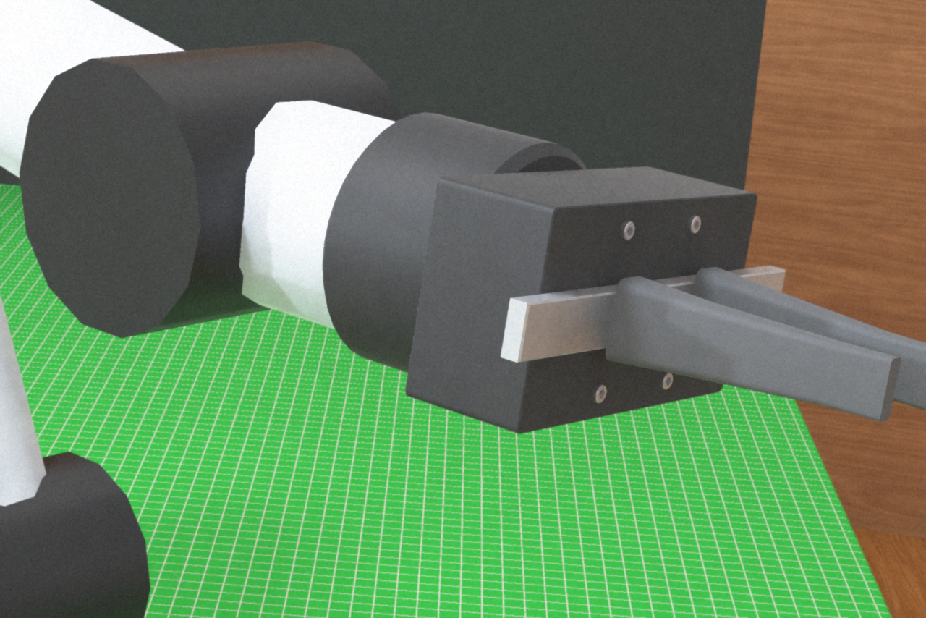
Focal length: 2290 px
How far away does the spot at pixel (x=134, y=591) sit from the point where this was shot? 84.4 cm
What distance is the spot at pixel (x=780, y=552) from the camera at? 131.1 cm
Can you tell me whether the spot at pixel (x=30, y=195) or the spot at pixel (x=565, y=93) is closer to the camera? the spot at pixel (x=30, y=195)
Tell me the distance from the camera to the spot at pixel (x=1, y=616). 80.0 cm
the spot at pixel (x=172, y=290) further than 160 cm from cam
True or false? false
